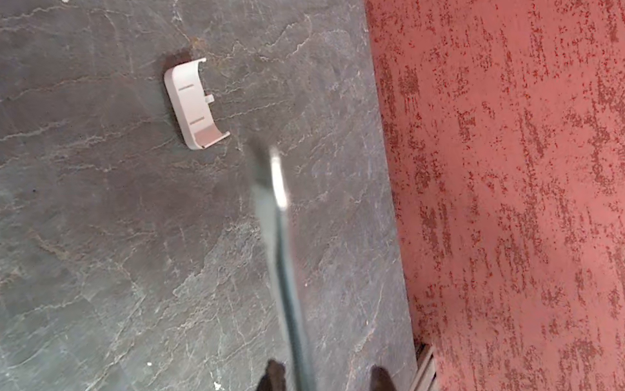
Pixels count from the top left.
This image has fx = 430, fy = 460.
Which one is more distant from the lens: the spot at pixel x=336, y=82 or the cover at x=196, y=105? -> the spot at pixel x=336, y=82
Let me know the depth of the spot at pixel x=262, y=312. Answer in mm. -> about 363 millimetres
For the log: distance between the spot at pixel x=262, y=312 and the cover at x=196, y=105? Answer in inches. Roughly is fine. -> about 6 inches
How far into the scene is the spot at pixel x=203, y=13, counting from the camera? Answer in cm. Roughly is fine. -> about 32 centimetres
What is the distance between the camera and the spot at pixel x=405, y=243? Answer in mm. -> about 714 millimetres
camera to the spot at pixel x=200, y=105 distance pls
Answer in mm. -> about 314 millimetres
